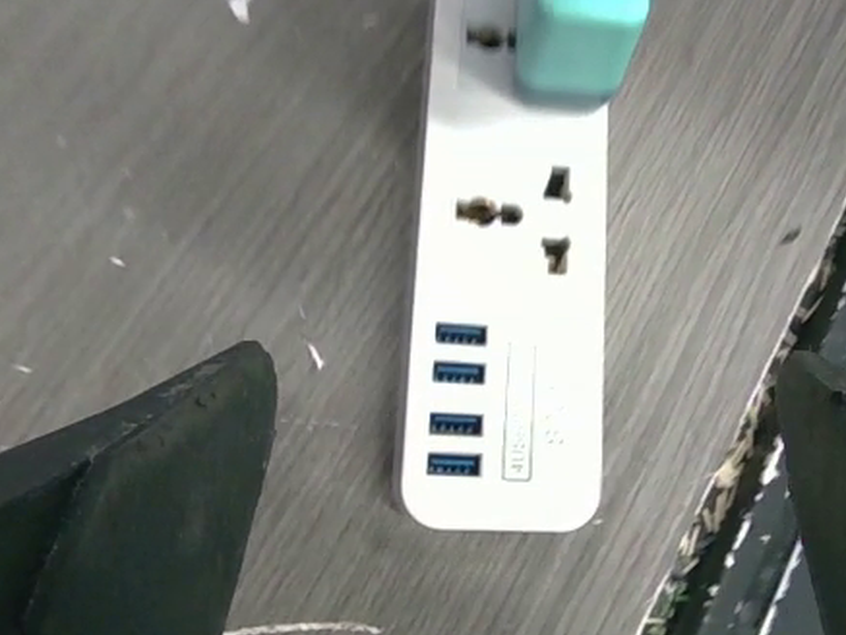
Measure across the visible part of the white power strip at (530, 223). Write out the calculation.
Physical size ≈ 4.8 cm
Opposite edges: (419, 221), (605, 226)
Size in the image = √((605 − 419)² + (226 − 221)²) = 186 px
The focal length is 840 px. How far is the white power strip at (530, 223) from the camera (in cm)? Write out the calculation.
Depth = focal length × physical size / size in the image = 840 × 4.8 / 186 = 21.7 cm
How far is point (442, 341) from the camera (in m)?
0.204
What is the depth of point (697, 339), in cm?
25.1
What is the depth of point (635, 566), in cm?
23.2
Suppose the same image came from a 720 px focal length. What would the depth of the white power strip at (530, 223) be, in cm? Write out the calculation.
Depth = focal length × physical size / size in the image = 720 × 4.8 / 186 = 18.6 cm
